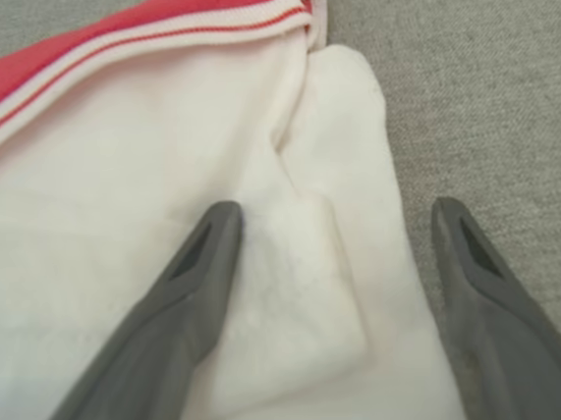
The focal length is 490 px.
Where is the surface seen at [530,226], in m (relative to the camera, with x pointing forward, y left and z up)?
(0.093, -0.052, -0.003)

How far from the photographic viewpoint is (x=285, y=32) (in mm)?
126

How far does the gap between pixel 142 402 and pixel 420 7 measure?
0.125 m

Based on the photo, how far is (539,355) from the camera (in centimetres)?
6.5

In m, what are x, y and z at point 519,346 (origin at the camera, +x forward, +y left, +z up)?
(0.068, -0.036, -0.021)

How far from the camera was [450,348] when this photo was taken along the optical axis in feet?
0.288

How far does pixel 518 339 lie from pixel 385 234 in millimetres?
37

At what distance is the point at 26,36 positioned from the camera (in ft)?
0.593

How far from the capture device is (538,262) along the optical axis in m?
0.089

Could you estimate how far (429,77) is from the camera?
12.1 centimetres

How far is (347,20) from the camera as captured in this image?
14.1 centimetres

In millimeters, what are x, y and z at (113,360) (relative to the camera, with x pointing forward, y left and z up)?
(74, 24, -22)

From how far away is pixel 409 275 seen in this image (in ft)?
0.311

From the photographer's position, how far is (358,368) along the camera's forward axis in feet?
0.288

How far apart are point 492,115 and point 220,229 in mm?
69
